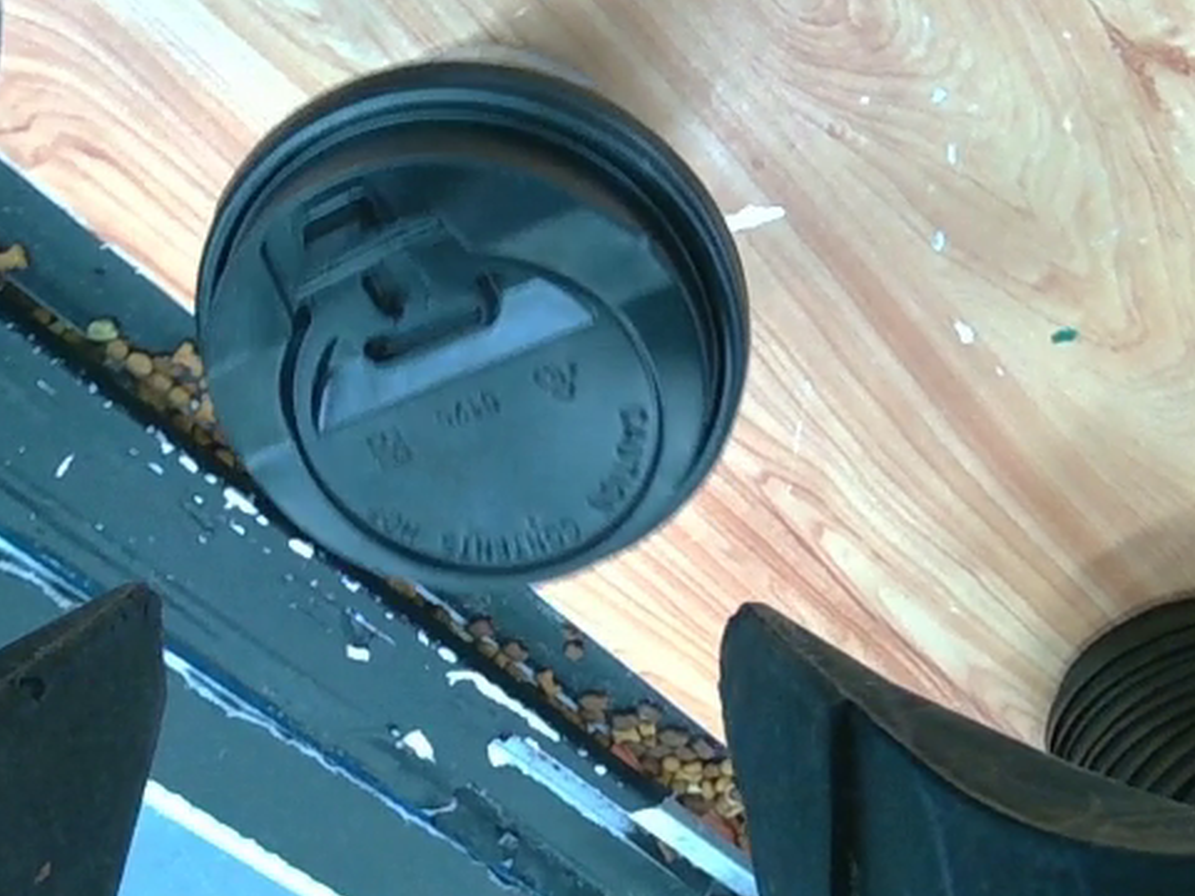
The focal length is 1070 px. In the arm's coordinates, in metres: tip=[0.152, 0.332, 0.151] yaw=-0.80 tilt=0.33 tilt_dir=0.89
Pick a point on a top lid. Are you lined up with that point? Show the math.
Top lid: pixel (474, 329)
Where the gripper would land: (455, 485)
Error right in the image ≈ 0.005 m
Error up in the image ≈ 0.028 m
Image right, in the arm's axes = (cos(yaw), sin(yaw)) = (cos(-0.80), sin(-0.80)) = (0.697, -0.717)
Image up, in the arm's axes = (-sin(yaw), cos(yaw)) = (0.717, 0.697)
Move = error right · image right + error up · image up = 0.005 · (0.697, -0.717) + 0.028 · (0.717, 0.697) = (0.024, 0.016) m
New position = tip + move = (0.152, 0.332) + (0.024, 0.016) = (0.176, 0.348) m
Distance to move = √(0.024² + 0.016²) = 0.029 m
Lined up (within 0.02 m)? 0.029 ≥ 0.02, so no
